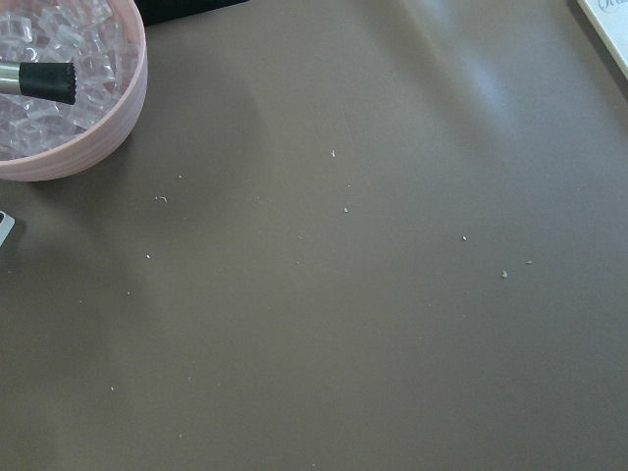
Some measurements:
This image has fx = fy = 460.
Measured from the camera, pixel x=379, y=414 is 0.372 m away.
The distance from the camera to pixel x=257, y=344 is 0.382 m.
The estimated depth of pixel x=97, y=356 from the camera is 0.369 m.
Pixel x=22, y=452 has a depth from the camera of 0.344 m.
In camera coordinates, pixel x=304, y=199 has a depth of 0.426 m.
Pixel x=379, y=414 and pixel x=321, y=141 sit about 0.254 m from each other.
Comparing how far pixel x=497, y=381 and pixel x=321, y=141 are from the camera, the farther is pixel x=321, y=141.
